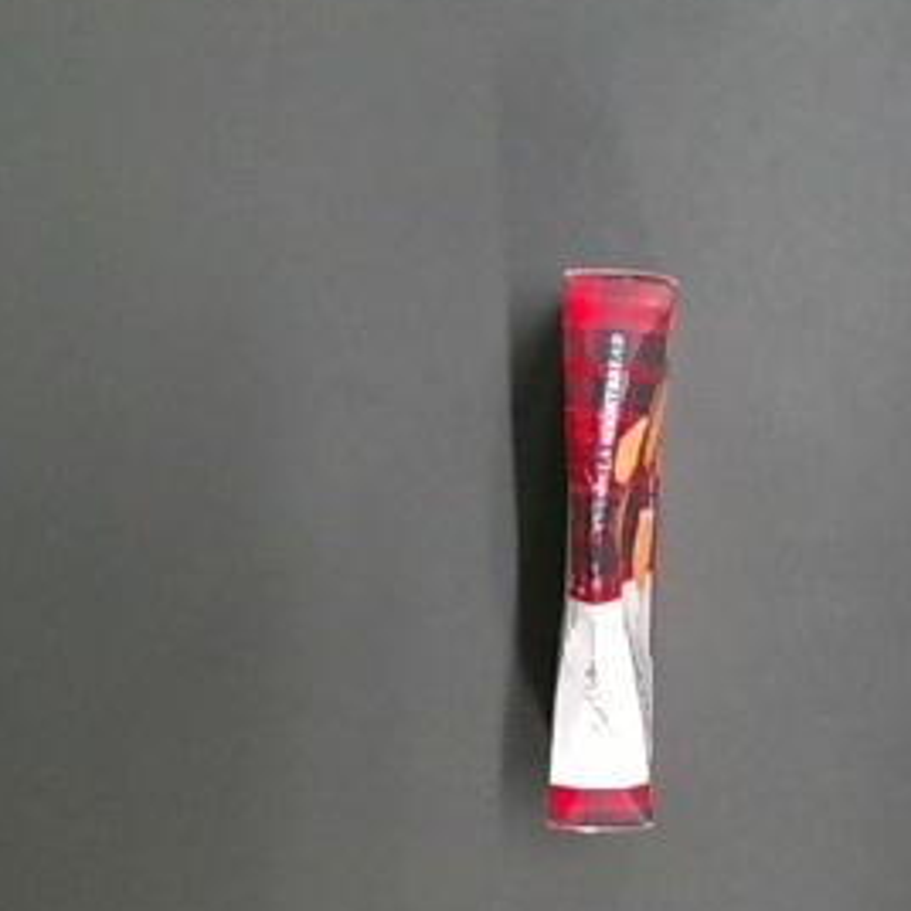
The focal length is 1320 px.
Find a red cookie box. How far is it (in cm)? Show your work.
Pixel: (606, 548)
Edge pixels: (602, 832), (619, 271)
Size in pixels = √((619 - 602)² + (832 - 271)²) = 561 px
Real size ≈ 21.2 cm
Depth = focal length · real size / size in pixels = 1320 · 21.2 / 561 = 49.9 cm
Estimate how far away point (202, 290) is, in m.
0.58
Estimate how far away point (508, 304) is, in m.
0.58
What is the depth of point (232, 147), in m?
0.57
